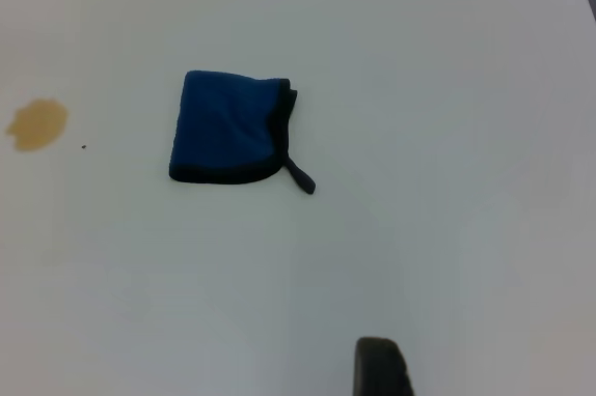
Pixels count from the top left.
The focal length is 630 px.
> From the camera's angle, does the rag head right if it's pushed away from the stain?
yes
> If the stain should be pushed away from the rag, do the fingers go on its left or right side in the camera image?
right
